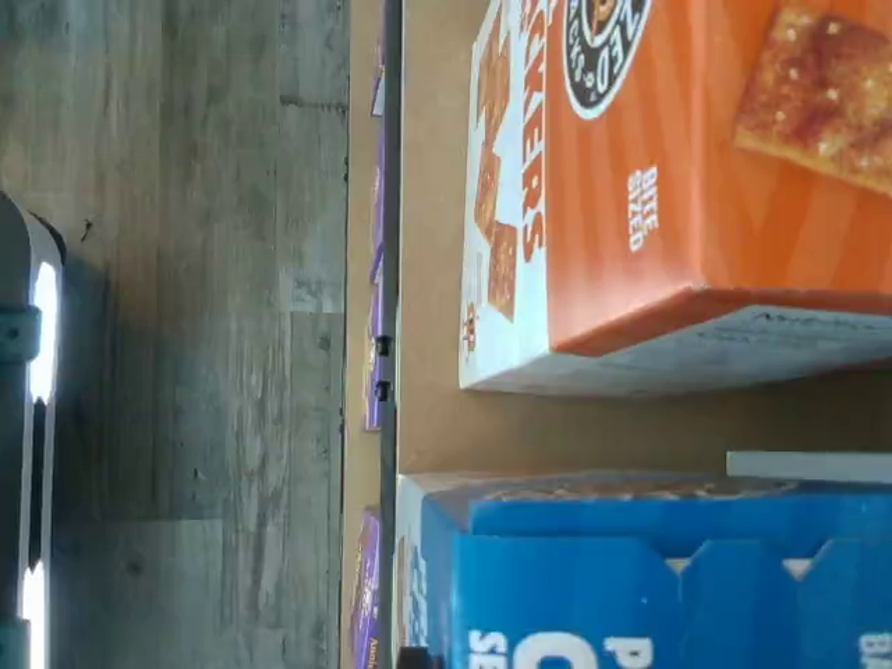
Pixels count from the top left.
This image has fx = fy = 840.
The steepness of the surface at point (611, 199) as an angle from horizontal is 84 degrees.
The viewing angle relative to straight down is 8 degrees.
